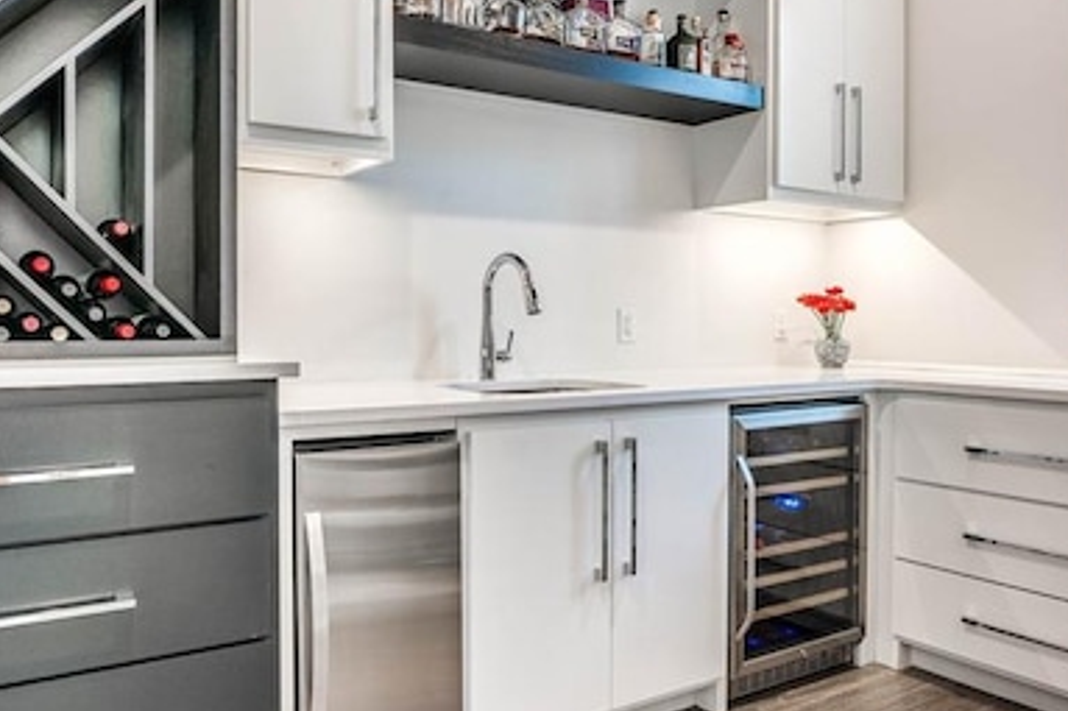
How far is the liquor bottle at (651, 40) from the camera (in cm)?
276.8
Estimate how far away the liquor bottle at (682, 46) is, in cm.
280.7
